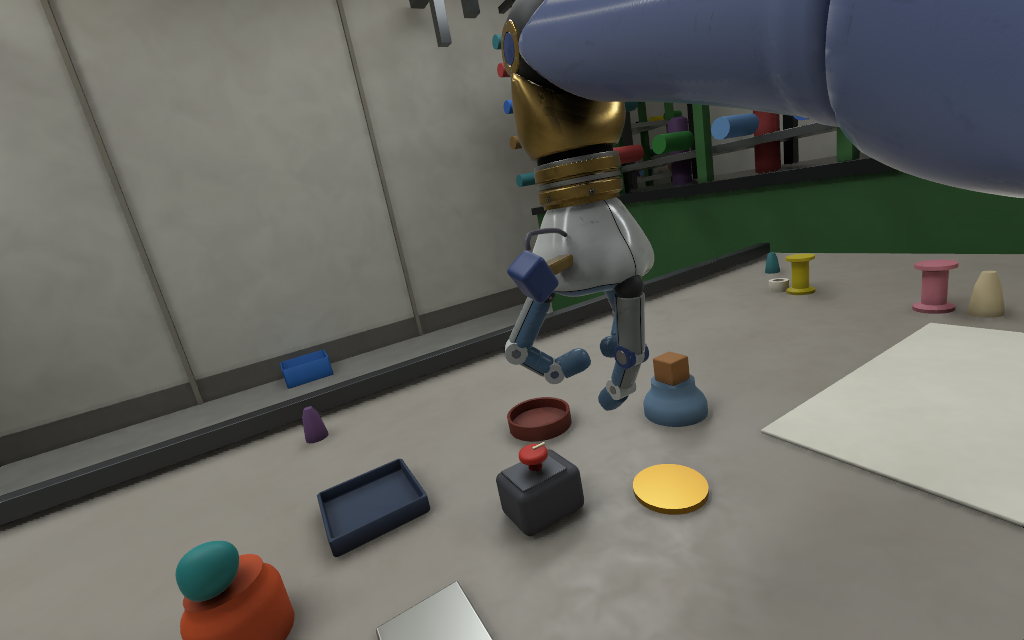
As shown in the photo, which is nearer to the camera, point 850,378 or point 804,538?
point 804,538

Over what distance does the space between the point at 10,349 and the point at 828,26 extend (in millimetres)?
5123

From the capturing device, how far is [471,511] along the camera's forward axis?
0.600m

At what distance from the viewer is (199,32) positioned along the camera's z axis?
372.9 centimetres

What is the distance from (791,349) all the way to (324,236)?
170.18 inches

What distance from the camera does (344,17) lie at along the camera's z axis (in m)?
4.197

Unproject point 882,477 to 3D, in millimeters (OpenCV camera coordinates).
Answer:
(430, 183, 524)

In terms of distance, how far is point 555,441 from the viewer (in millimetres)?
731

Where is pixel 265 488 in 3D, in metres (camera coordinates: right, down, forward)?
(-0.412, 0.282, 0.755)

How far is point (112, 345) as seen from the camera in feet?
12.220

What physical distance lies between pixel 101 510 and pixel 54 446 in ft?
13.598

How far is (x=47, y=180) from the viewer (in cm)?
340.9

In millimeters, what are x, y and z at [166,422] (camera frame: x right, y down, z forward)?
(-2874, 853, 3758)

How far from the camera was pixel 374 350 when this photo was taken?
4748mm

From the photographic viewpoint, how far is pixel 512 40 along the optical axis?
0.280 meters

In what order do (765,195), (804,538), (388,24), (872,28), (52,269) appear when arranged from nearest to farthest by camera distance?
(872,28) < (804,538) < (765,195) < (52,269) < (388,24)

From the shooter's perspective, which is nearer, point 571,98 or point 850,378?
point 571,98

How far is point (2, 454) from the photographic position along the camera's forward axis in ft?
11.399

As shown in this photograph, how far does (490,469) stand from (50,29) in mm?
4864

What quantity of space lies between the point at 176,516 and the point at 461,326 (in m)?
4.339

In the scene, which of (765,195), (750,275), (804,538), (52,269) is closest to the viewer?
(804,538)

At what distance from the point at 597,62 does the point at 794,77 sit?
4.31 inches

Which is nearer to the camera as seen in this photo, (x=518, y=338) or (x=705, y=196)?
(x=518, y=338)
